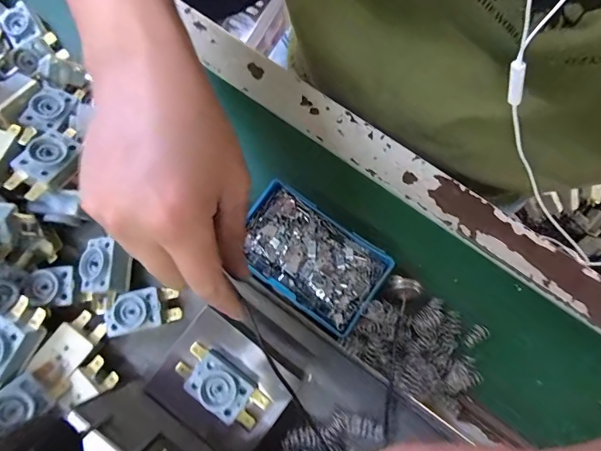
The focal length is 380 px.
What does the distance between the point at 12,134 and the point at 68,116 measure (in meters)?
0.043

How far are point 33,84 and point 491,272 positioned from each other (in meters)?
0.387

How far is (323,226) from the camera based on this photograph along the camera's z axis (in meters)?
0.298

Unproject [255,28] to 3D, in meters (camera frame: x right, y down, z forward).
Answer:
(-0.069, -0.301, 0.579)

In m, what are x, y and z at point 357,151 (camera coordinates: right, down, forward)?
(0.049, -0.063, 0.323)

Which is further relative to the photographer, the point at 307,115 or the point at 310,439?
the point at 307,115

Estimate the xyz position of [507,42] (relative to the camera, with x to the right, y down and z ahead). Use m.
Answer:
(0.134, -0.118, 0.242)

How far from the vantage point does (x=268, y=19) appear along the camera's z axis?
0.591 m

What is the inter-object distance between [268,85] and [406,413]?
0.286 metres

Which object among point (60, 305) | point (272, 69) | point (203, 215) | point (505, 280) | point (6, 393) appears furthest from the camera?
point (272, 69)

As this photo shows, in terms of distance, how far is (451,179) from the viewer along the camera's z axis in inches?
12.40

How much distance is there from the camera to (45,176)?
0.252 metres

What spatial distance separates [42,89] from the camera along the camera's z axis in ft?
0.959

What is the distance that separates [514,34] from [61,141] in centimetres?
30.5

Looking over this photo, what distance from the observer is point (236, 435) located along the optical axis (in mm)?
238

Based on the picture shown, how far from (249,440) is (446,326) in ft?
0.540

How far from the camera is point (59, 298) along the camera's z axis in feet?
0.861

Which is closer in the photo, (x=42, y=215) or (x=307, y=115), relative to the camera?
(x=42, y=215)

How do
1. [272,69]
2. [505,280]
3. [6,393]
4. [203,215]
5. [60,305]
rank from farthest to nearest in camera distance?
[272,69], [505,280], [60,305], [6,393], [203,215]

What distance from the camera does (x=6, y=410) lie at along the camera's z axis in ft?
0.714

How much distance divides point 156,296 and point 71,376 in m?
0.072

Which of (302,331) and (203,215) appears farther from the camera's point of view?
(302,331)

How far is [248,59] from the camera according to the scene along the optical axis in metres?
0.340
